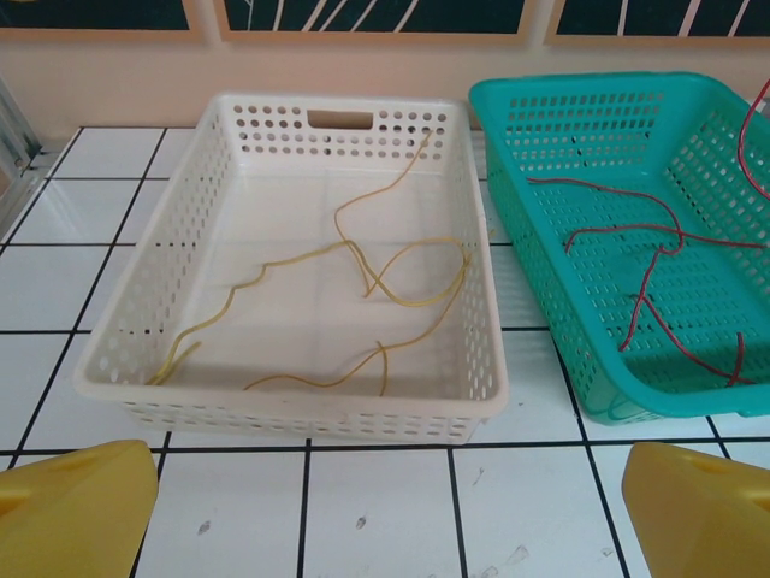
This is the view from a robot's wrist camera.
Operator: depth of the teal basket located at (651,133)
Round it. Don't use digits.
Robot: Fifty-one centimetres
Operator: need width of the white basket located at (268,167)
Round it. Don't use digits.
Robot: Twenty-five centimetres
